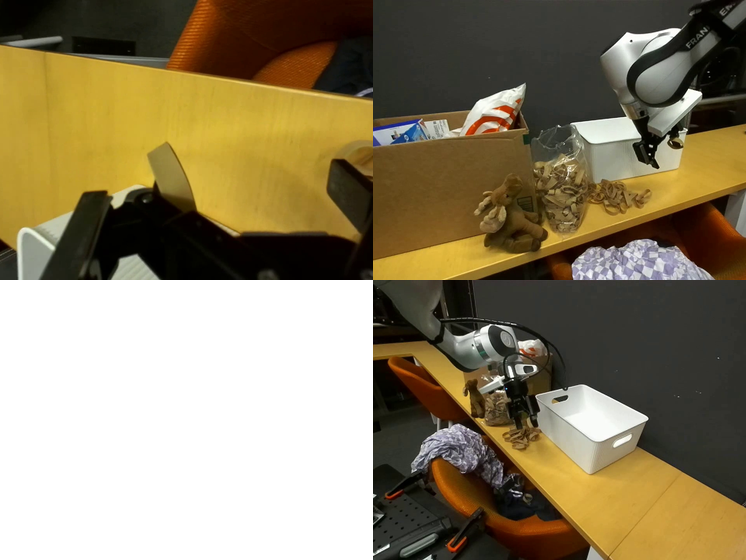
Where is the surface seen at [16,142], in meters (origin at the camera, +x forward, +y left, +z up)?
(0.575, 0.331, -0.004)

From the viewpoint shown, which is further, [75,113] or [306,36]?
[306,36]

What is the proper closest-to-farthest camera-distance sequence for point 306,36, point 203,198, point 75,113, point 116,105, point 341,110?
1. point 341,110
2. point 203,198
3. point 116,105
4. point 75,113
5. point 306,36

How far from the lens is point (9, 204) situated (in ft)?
2.114

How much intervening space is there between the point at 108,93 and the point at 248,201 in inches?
9.59

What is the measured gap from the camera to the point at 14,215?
0.643 metres

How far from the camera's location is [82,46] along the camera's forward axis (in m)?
1.505

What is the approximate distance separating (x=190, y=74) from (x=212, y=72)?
0.566 feet

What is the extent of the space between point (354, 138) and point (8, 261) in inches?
30.92

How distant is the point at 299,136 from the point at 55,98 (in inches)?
15.29

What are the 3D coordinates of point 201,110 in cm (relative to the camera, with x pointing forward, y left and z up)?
(33.7, -1.8, 3.4)

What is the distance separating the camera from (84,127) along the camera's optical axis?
45.6 cm

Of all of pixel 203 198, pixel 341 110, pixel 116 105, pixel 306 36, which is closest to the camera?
pixel 341 110

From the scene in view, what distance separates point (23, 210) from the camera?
2.027 ft

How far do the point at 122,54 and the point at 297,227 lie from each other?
1254mm

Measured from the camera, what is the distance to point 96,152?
17.85 inches

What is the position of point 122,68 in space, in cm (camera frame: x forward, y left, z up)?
(38.9, 8.6, 9.6)

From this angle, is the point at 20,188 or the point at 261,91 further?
the point at 20,188

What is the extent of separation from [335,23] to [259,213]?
1.136ft

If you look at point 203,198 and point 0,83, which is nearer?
point 203,198

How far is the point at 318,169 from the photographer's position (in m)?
0.275

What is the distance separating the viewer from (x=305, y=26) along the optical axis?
18.81 inches

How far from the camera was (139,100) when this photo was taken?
1.261 ft
